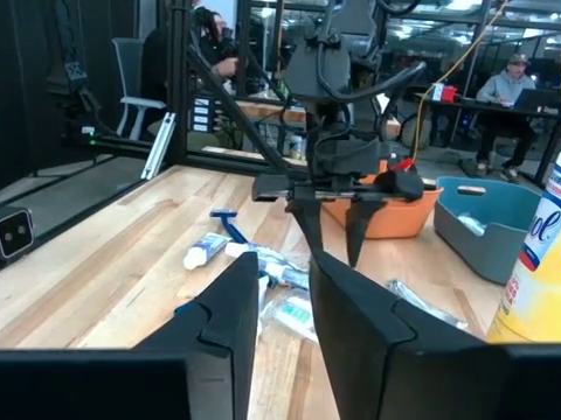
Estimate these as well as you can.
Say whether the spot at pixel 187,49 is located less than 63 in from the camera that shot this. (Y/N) Y
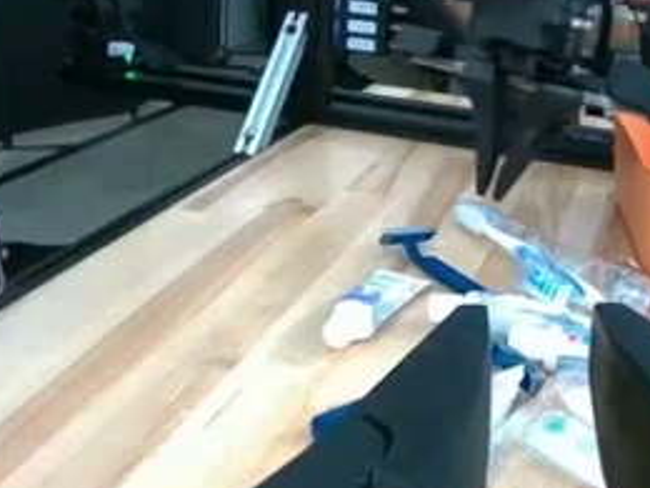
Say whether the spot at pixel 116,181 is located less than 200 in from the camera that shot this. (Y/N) Y
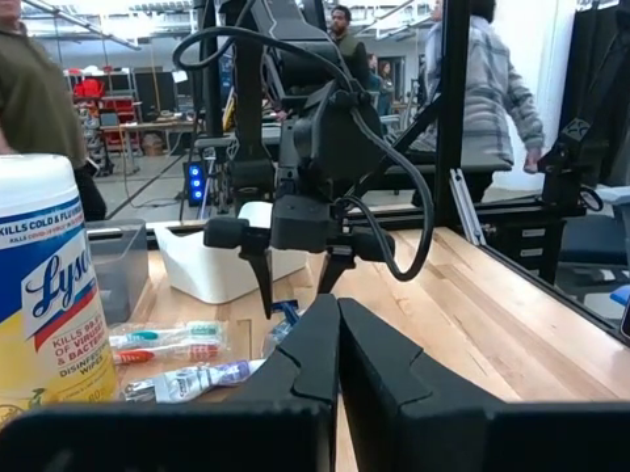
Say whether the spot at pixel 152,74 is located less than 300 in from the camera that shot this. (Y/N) Y
